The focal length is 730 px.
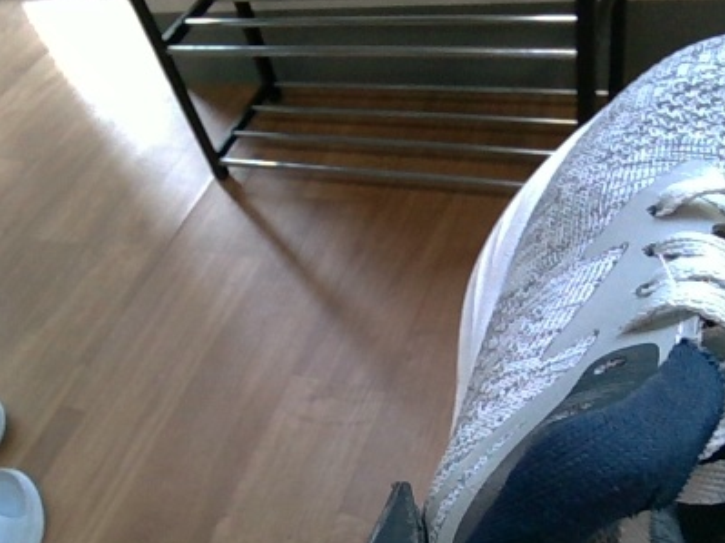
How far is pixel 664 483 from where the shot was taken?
0.225ft

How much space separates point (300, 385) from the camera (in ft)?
2.49

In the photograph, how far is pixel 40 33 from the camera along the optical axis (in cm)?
158.4

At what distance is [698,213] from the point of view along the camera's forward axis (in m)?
0.12

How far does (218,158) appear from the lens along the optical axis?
105.2 centimetres

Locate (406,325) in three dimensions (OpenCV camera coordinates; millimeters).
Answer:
(47, 60, 781)

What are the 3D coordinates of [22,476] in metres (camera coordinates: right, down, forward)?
(-0.352, 0.212, 0.734)

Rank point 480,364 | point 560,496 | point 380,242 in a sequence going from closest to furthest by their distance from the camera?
point 560,496 < point 480,364 < point 380,242

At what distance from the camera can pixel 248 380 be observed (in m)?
0.78

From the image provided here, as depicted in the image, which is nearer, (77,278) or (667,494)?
(667,494)

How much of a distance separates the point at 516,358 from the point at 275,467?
62.1cm

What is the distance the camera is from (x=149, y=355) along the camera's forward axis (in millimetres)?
845

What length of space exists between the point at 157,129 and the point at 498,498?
1.21 m

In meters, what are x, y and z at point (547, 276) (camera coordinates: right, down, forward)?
(0.034, 0.001, 0.133)

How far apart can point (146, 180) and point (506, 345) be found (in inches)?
41.48

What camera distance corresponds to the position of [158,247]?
0.98 meters

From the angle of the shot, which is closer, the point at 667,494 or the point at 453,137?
the point at 667,494

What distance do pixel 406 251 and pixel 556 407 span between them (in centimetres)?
78.1

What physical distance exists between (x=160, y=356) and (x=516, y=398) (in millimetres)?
790

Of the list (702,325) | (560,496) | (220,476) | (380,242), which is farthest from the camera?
(380,242)

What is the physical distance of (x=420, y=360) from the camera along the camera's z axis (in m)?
0.74

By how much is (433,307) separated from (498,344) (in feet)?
2.20
